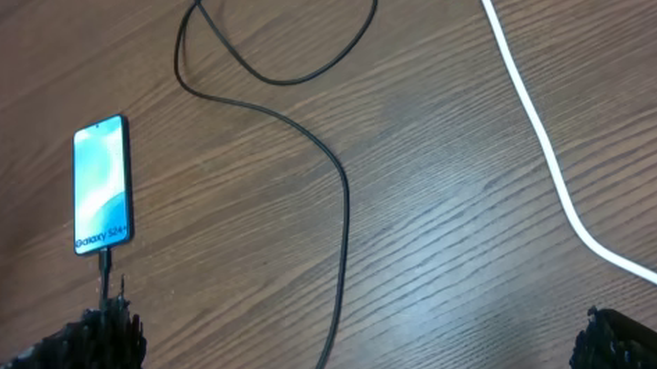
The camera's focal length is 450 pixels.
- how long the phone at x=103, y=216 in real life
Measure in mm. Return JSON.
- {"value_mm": 155}
